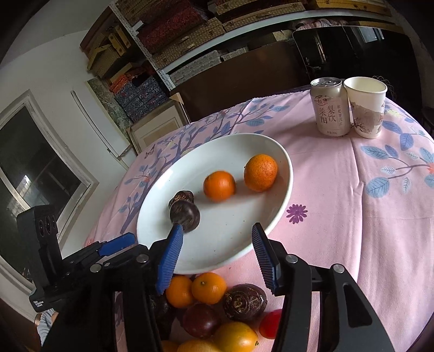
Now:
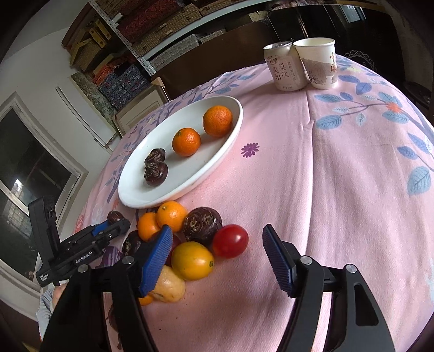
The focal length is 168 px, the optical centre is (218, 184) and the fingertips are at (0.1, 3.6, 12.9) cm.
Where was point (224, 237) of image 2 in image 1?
[272, 322]
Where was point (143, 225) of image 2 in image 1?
[172, 292]
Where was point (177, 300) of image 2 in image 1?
out of view
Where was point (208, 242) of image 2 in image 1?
[253, 322]
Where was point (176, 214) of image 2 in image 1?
[216, 288]
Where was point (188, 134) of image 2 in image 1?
[223, 180]
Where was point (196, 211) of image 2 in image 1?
[240, 290]
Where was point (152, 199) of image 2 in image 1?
[183, 255]
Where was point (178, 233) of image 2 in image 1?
[217, 306]
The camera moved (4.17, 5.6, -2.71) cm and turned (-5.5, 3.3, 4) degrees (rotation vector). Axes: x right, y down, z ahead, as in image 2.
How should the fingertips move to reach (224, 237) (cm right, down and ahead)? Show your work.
Same point in image 1: (272, 322)
Lens distortion: too large to triangulate
Estimated depth ≈ 13.1 cm
Right of the camera ≈ 0.5 cm
Down from the camera ≈ 4.3 cm
From the fingertips = (right, down, depth) − fingertips = (0.5, 4.3, 13.1) − (0.1, 3.6, 12.9) = (0.4, 0.7, 0.2) cm
Between the fingers? yes
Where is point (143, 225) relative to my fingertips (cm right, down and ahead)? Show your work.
Same point in image 1: (172, 292)
Lens distortion: too large to triangulate
Estimated depth ≈ 18.2 cm
Right of the camera ≈ -9.0 cm
Down from the camera ≈ 4.9 cm
From the fingertips = (right, down, depth) − fingertips = (-9.0, 4.9, 18.2) − (0.1, 3.6, 12.9) = (-9.1, 1.3, 5.3) cm
Between the fingers? no
